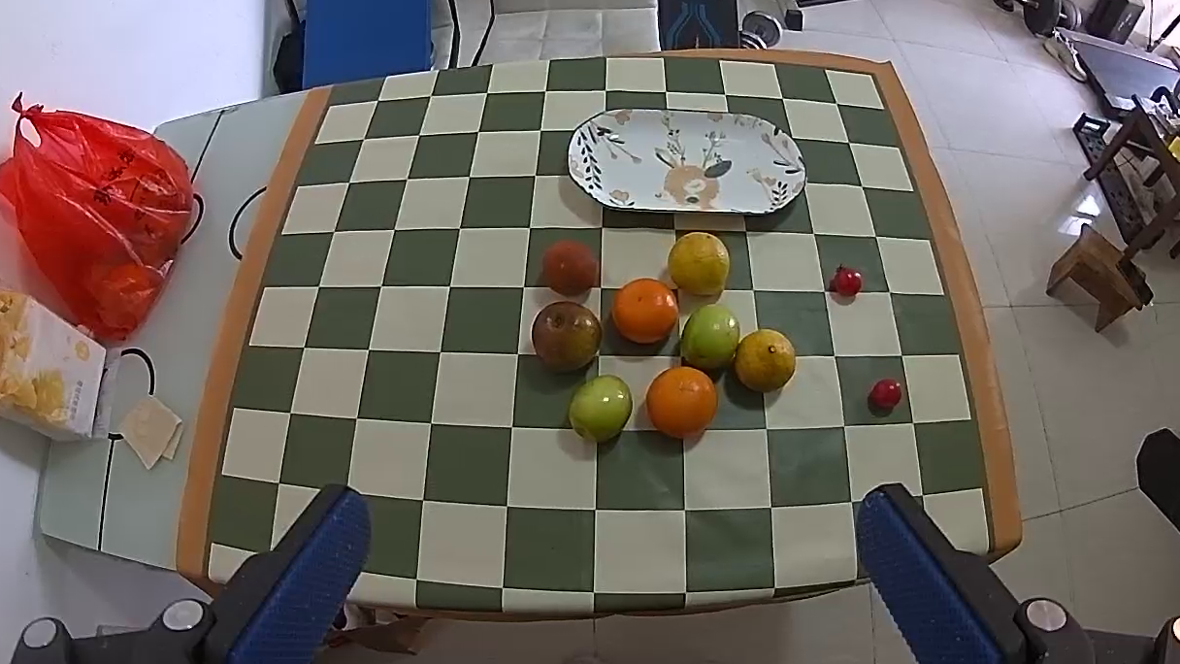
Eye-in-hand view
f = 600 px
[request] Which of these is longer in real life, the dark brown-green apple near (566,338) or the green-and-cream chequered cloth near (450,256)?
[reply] the green-and-cream chequered cloth
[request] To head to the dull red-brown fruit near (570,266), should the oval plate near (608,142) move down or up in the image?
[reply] down
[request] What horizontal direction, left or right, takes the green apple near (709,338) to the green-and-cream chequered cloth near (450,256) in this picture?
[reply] left
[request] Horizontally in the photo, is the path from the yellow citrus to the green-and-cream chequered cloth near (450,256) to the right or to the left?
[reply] left
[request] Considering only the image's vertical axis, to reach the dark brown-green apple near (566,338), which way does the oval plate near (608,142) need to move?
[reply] down
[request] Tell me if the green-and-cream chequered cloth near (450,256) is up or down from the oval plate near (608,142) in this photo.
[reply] down
